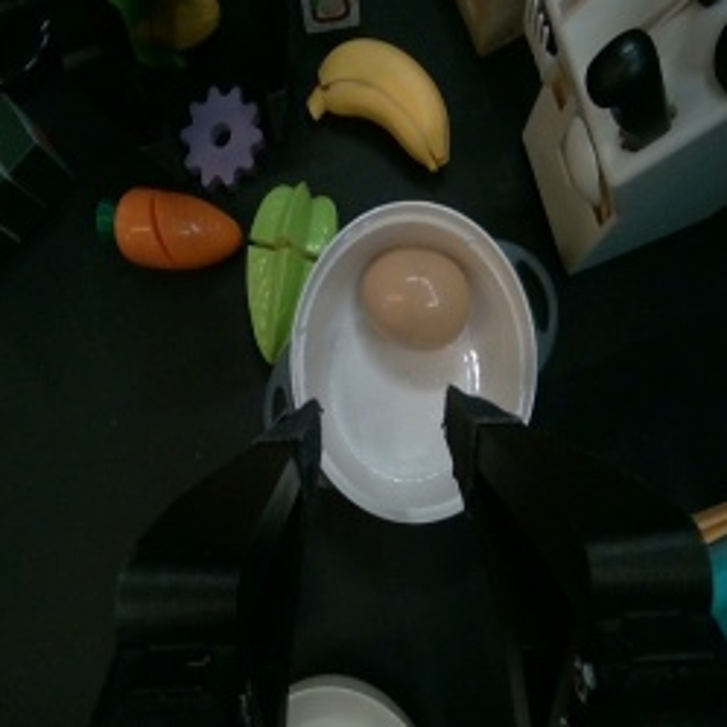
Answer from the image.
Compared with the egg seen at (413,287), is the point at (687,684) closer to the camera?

Yep

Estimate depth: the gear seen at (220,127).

~27.6 centimetres

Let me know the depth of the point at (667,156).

~15.8 centimetres

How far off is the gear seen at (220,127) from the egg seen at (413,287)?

~14.3 centimetres

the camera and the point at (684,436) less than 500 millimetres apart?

Yep

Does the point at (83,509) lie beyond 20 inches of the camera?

Nope

